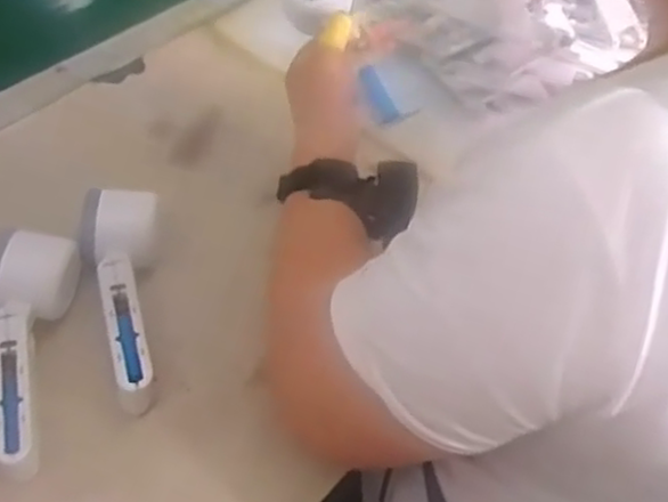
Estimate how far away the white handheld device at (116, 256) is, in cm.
55.1
